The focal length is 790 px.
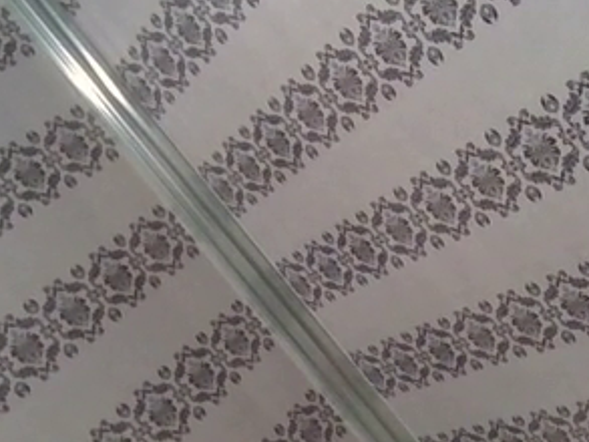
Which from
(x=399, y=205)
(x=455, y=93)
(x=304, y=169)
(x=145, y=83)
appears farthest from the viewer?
(x=145, y=83)

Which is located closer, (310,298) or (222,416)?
(222,416)

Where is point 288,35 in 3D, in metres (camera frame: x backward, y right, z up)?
(-0.716, -0.004, 0.161)

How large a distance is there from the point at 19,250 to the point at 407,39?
1.402 ft

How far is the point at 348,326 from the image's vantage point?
884 millimetres

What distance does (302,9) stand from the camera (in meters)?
0.692

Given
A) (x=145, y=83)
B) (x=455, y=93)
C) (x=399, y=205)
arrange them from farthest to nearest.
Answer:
(x=145, y=83)
(x=399, y=205)
(x=455, y=93)

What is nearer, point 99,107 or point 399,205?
point 399,205

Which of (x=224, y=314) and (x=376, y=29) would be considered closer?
(x=376, y=29)

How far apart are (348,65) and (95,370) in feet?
1.264

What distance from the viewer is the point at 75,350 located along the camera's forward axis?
788 millimetres

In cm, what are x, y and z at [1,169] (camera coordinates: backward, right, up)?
(-81.7, -29.0, 4.9)

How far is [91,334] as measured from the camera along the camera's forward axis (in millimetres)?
802

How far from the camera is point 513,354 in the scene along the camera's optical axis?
0.746 m

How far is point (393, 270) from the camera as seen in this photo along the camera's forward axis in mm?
791

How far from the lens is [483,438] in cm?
84.1

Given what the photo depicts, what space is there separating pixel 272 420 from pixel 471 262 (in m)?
0.303

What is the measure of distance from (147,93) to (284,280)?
0.823ft

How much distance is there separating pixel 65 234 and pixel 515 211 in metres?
0.451

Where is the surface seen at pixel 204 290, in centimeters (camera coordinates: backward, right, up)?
(-88.4, -9.9, -7.8)

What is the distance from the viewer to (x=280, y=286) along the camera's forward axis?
2.984 feet

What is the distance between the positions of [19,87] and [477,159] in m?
0.486

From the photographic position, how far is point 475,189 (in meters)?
0.674
